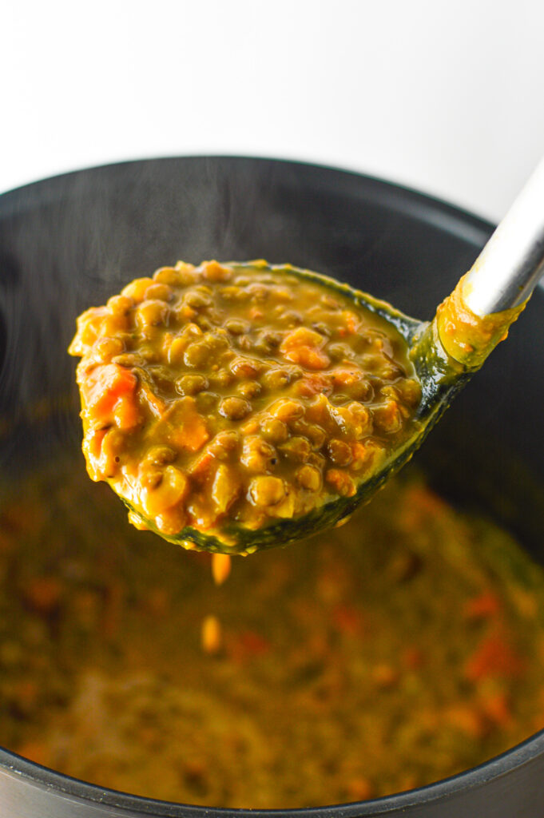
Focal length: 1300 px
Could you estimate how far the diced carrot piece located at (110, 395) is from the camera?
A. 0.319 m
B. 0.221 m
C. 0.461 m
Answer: A
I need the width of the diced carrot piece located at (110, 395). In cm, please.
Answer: 1.4 cm
